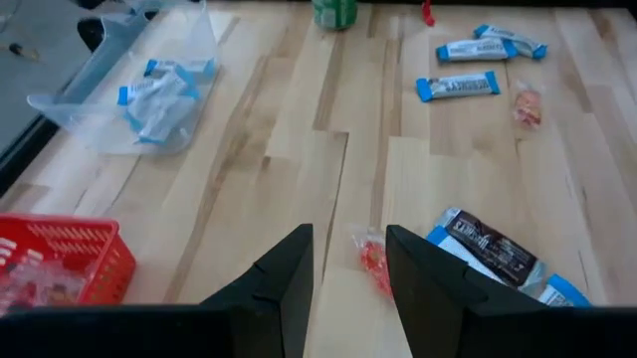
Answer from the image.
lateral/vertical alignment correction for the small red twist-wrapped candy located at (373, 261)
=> right 34 millimetres, then down 102 millimetres
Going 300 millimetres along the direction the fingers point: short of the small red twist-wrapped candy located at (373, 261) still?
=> nope
